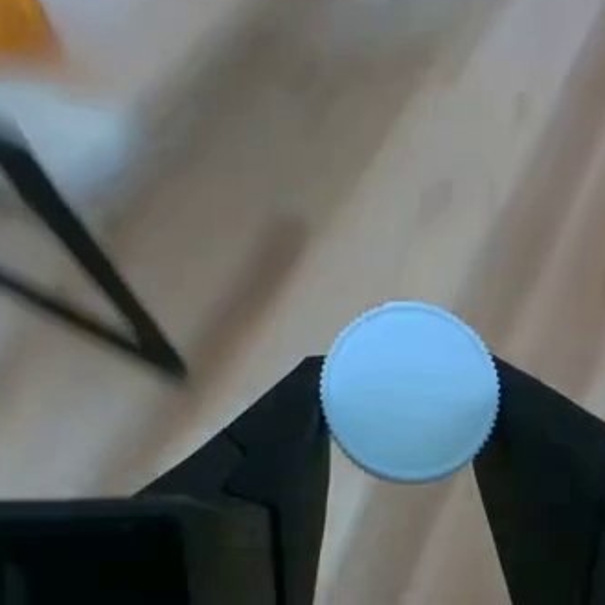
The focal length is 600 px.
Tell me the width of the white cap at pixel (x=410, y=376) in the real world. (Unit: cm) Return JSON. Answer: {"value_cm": 2.5}
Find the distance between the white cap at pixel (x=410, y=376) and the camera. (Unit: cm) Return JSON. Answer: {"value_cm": 8.5}
